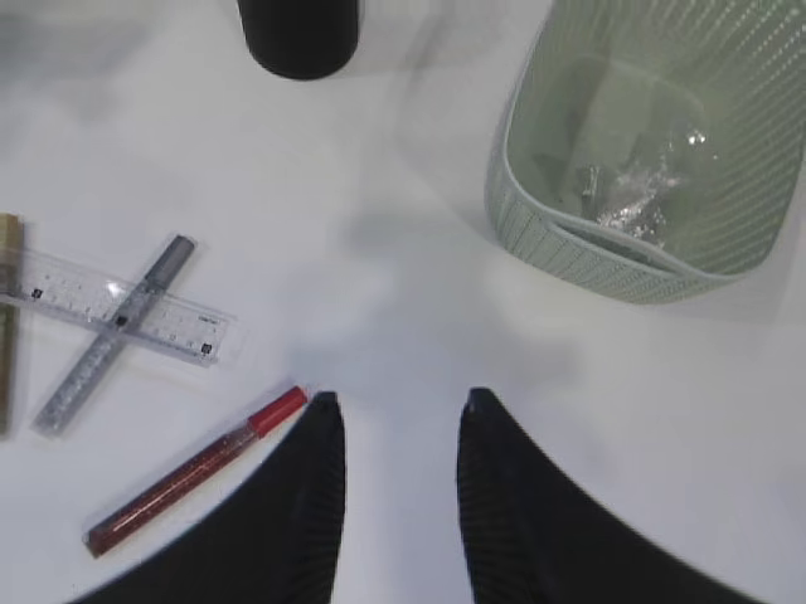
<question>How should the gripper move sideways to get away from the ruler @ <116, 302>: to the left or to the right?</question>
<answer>right</answer>
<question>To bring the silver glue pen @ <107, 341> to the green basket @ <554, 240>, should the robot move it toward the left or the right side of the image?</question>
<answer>right</answer>
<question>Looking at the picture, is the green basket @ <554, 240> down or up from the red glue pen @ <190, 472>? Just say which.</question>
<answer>up</answer>
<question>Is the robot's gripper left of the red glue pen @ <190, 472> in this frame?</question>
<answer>No</answer>
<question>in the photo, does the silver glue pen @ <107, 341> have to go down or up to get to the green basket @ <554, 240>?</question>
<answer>up</answer>
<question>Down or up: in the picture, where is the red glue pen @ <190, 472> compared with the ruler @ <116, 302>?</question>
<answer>down</answer>
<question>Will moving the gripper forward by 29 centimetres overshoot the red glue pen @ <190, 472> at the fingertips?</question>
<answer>Yes</answer>
